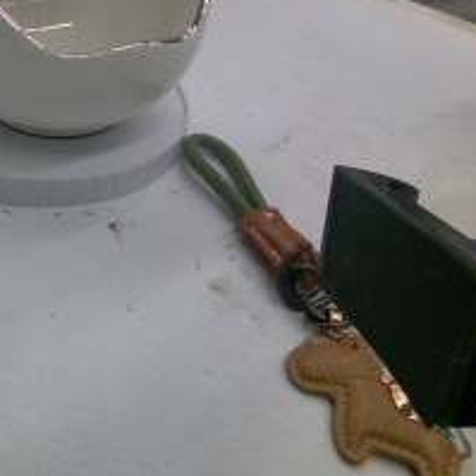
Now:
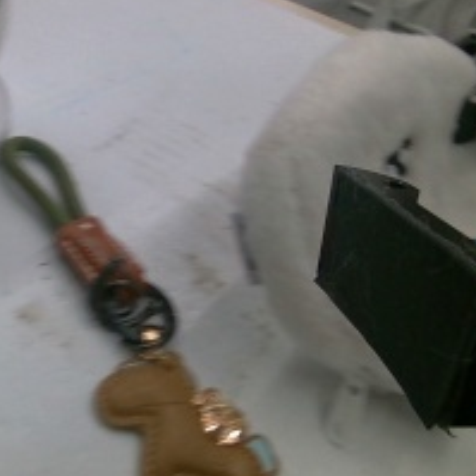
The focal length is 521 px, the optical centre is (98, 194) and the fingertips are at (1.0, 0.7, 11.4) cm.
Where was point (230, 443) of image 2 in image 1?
[417, 420]
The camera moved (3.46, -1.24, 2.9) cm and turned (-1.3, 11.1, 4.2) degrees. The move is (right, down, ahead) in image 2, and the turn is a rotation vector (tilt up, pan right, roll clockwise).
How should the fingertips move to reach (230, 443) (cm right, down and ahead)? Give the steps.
Same point in image 1: (417, 420)
Lens distortion: small
Without the rotation = (417, 420) rotated by (1.3, -11.1, -4.2) degrees = (303, 368)
Shift in y = 368 − 443 = -75 px
Pixels from centre = 368 − 194 = 174 px
Depth = (focal length × move down − pixels from centre × move ahead) / shift = (521 × (-1.24) − 174 × 2.9) / (-75) = (-646.04 − 504.6) / (-75) = -1150.64 / (-75) = 15.3 cm
Right of the camera = (x − centre x) × depth / focal length = (230 − 98) × 15.3 / 521 = 3.9 cm
Down from the camera = (y − centre y) × depth / focal length = (443 − 194) × 15.3 / 521 = 7.3 cm
From the fingertips = (right, down, depth) − fingertips = (3.9, 7.3, 15.3) − (1.0, 0.7, 11.4) = (2.9, 6.6, 3.9) cm
Would the fingertips close on that exact spot? no
